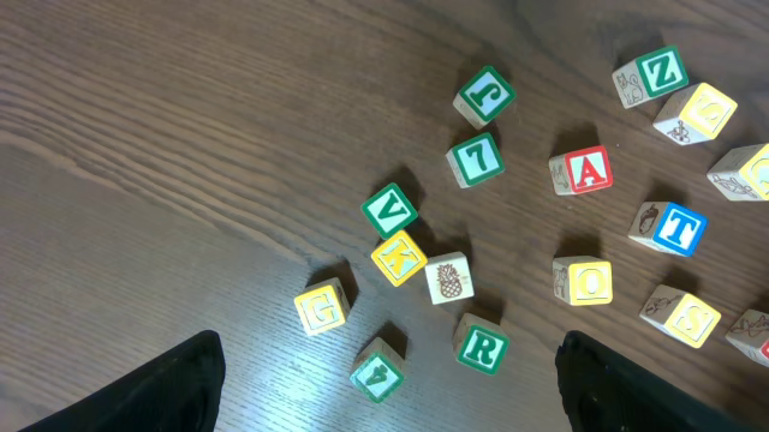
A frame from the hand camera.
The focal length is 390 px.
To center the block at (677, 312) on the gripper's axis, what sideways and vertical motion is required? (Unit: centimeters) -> right 20.5 cm; down 10.9 cm
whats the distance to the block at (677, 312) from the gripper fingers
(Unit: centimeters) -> 27.3 cm
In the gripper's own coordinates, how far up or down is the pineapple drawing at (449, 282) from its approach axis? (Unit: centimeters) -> down 9.1 cm
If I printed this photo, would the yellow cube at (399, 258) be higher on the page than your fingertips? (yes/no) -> yes
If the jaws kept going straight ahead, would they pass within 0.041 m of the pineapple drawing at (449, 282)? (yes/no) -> no
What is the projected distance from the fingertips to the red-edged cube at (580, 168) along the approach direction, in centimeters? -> 18.8 cm
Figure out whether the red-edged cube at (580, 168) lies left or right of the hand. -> right
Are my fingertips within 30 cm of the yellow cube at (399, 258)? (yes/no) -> yes
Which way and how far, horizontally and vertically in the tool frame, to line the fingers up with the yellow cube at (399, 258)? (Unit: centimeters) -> right 0.9 cm; down 7.6 cm
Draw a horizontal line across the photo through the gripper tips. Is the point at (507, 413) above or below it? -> below
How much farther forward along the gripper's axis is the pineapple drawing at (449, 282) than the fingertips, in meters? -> 0.156 m
